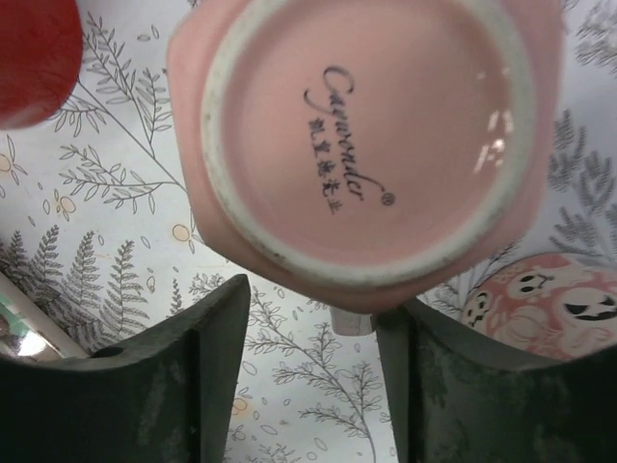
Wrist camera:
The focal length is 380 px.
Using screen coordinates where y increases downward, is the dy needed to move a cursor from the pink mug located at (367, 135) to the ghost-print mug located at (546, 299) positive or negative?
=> positive
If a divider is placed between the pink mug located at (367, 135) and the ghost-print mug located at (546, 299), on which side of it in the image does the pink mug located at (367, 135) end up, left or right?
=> left
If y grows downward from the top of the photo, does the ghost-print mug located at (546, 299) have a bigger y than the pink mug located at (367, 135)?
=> yes
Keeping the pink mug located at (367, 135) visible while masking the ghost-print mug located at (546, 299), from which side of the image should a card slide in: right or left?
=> right
